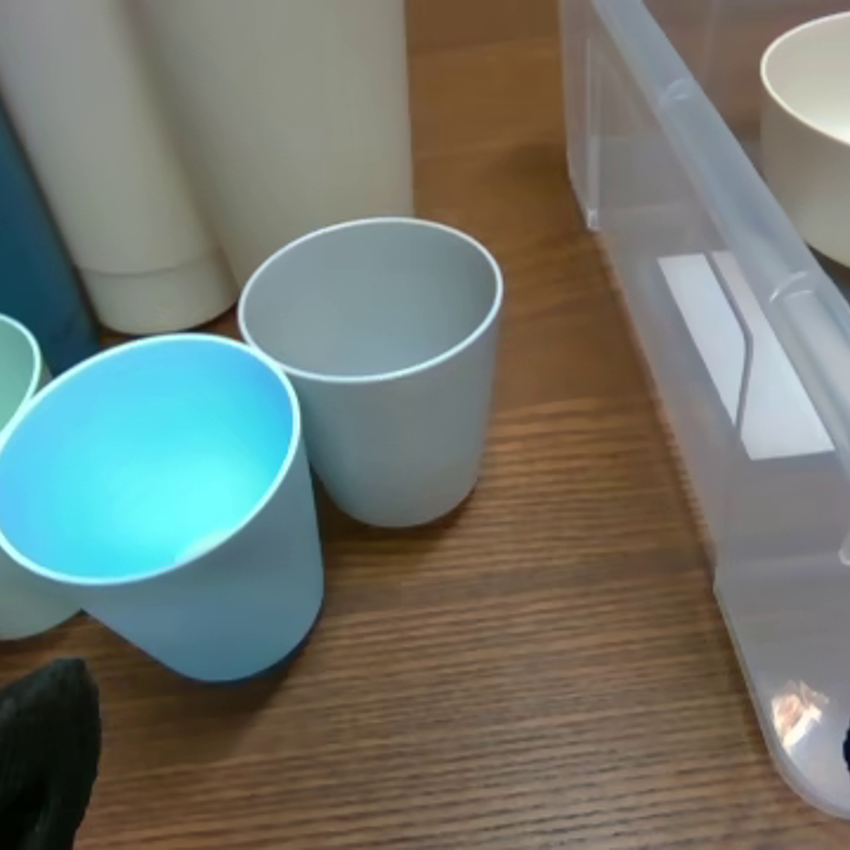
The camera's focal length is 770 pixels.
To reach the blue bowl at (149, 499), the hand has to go left.
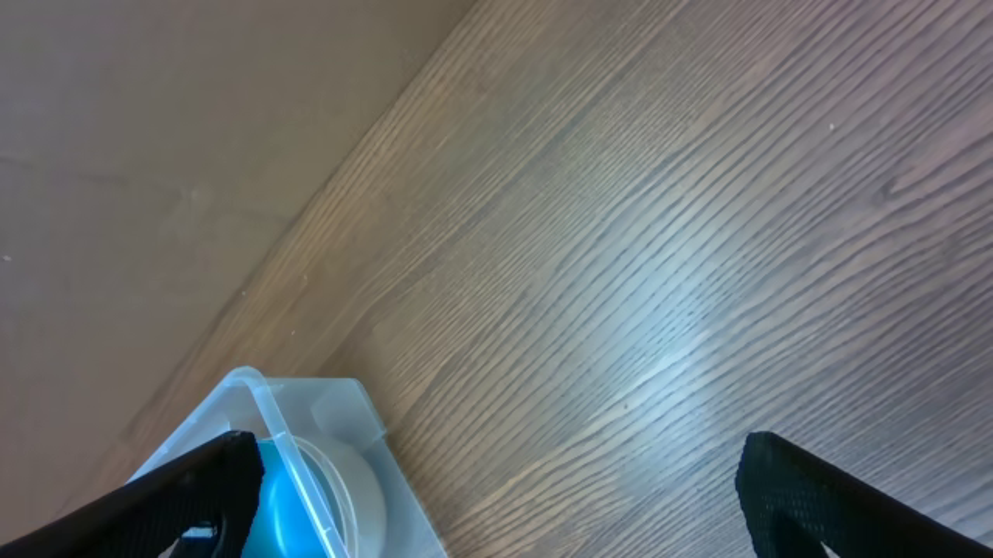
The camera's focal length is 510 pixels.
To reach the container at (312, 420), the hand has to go left.
